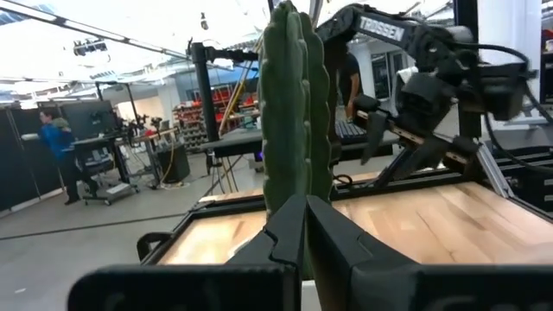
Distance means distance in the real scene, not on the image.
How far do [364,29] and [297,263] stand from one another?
0.54 meters

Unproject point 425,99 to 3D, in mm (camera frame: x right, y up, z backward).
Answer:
(192, 77, -365)

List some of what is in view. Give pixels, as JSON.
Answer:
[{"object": "green cactus", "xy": [295, 113]}]

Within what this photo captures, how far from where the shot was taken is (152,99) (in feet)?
16.74

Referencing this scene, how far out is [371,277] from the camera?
0.162ft

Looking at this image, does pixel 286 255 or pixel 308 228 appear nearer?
pixel 286 255

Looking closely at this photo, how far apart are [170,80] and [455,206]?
5302mm

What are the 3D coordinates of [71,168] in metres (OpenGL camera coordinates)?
(-3.338, -0.157, -4.446)

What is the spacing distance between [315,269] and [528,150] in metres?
0.86

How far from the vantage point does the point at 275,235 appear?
71mm

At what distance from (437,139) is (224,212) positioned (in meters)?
0.57

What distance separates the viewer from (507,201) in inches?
22.42

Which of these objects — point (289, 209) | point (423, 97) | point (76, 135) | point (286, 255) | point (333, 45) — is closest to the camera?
point (286, 255)

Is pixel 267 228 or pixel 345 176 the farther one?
pixel 345 176

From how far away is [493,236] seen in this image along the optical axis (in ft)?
1.54

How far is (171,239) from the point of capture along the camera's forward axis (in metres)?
0.67

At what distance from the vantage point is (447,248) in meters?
0.47

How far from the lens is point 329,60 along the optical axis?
594 millimetres
